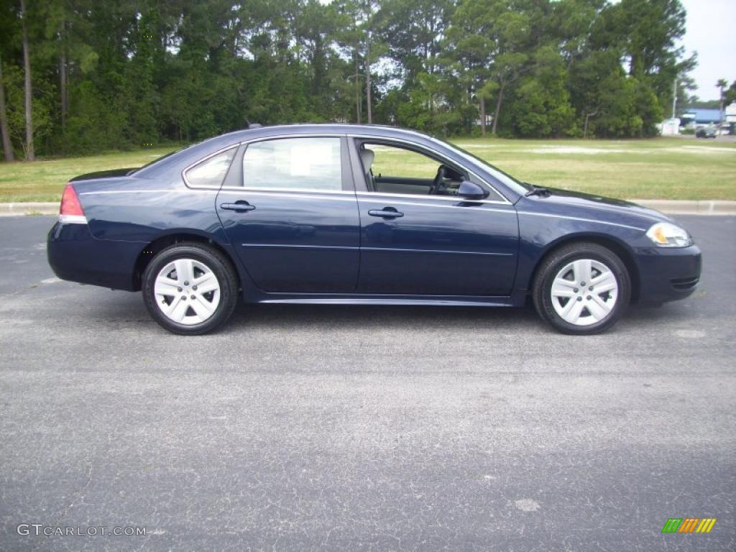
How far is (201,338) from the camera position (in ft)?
15.8

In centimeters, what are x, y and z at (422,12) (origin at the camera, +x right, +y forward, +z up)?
(616, 7181, 2949)

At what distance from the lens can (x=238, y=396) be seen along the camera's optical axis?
377cm

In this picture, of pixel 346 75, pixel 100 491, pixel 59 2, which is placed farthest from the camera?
pixel 346 75

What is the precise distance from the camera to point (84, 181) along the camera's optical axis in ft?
16.4

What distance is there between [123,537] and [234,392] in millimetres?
1388

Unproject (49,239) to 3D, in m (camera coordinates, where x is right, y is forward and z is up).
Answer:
(-2.47, 4.97, 0.28)

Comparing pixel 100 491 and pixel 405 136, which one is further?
pixel 405 136

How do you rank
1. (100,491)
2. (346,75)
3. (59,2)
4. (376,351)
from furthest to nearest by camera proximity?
(346,75), (59,2), (376,351), (100,491)

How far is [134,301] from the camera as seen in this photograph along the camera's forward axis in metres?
5.89

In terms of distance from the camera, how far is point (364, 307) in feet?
18.5

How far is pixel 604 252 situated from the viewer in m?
4.79

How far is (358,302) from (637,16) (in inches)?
3049

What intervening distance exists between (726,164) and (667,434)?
20842mm

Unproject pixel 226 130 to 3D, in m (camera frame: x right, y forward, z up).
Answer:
(-11.35, 51.28, 11.64)

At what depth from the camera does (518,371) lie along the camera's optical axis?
4156mm

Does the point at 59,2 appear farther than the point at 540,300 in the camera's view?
Yes

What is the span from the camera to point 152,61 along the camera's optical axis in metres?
45.8

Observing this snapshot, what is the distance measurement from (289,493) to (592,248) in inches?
121

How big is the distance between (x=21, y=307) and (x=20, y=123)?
30.2m

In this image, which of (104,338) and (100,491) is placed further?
(104,338)

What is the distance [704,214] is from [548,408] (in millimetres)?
8977

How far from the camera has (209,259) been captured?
187 inches
